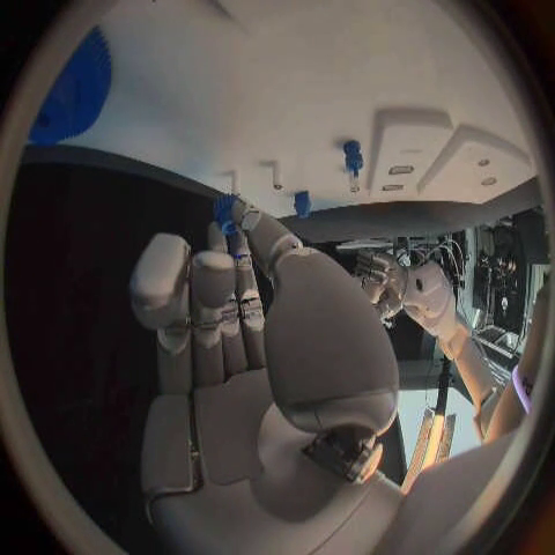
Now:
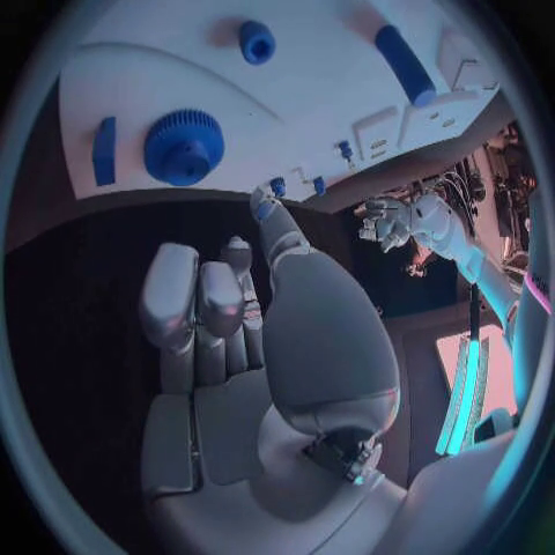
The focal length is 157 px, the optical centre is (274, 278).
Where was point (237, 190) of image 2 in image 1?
[172, 171]
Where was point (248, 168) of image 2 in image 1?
[179, 133]
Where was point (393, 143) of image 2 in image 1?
[415, 180]
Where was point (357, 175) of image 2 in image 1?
[355, 207]
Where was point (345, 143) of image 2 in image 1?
[354, 146]
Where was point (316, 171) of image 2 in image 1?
[300, 180]
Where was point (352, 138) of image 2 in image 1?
[367, 139]
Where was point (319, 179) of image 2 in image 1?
[304, 195]
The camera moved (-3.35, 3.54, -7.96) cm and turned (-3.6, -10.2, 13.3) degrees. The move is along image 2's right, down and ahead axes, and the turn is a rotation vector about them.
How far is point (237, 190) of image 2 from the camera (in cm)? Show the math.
In image 1: (172, 171)
Lens distortion: too large to triangulate
Depth by eye ≈ 19.9 cm
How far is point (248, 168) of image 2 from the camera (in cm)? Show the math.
In image 1: (179, 133)
Lens distortion: too large to triangulate
Depth by eye ≈ 15.9 cm
